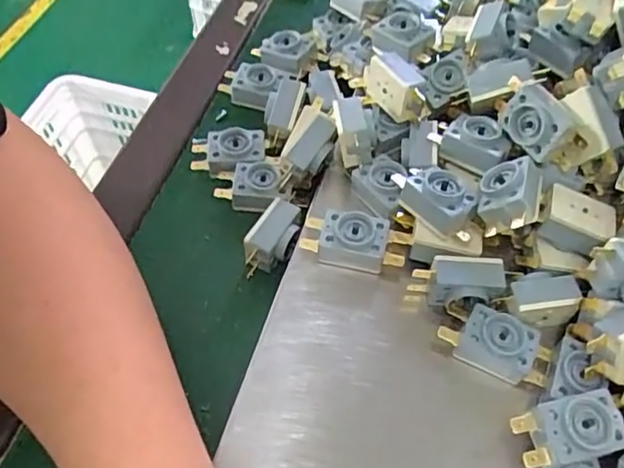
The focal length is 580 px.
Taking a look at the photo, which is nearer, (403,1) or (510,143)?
(510,143)

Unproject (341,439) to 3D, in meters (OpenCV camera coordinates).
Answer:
(0.014, 0.097, 0.271)

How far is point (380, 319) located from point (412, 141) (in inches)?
4.45

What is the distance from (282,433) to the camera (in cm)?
27.3

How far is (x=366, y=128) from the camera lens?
0.328m

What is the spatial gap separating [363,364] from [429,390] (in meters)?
0.035

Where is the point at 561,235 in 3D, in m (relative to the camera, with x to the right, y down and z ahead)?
(0.132, 0.001, 0.295)

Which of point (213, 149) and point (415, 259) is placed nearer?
point (415, 259)

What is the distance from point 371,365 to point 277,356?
4.8 centimetres

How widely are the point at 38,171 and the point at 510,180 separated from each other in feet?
0.794

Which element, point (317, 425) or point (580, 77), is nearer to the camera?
point (317, 425)

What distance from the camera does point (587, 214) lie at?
29.6 centimetres

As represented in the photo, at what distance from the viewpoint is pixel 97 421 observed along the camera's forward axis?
22.4cm

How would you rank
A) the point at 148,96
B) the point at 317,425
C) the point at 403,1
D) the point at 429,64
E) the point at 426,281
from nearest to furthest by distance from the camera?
the point at 317,425 < the point at 426,281 < the point at 429,64 < the point at 403,1 < the point at 148,96

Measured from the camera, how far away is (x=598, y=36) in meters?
0.333

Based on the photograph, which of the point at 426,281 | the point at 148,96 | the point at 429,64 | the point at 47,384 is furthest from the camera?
the point at 148,96

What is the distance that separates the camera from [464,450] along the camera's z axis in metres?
0.267

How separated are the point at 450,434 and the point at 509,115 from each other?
173 millimetres

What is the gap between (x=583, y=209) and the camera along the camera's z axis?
0.296m

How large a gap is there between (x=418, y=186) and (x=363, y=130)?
0.153 ft

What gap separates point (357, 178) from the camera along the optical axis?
343 mm

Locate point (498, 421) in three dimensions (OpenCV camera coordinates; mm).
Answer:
(91, 91, 273)

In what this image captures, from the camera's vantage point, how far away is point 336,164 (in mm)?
368
